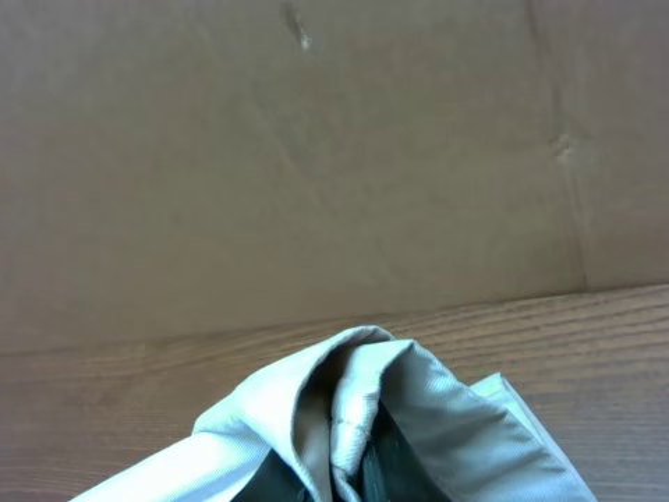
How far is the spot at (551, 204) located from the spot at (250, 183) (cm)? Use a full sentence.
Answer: The spot at (551, 204) and the spot at (250, 183) are 18.5 cm apart.
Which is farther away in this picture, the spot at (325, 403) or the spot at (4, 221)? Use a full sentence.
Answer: Of the spot at (325, 403) and the spot at (4, 221), the more distant from the viewpoint is the spot at (4, 221).
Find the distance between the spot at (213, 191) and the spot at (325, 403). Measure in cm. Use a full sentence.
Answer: The estimated distance from the spot at (325, 403) to the spot at (213, 191) is 24.8 cm.
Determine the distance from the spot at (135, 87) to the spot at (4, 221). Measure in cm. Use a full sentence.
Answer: Going straight from the spot at (135, 87) to the spot at (4, 221) covers 22.1 cm.
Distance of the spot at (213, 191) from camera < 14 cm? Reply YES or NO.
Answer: NO
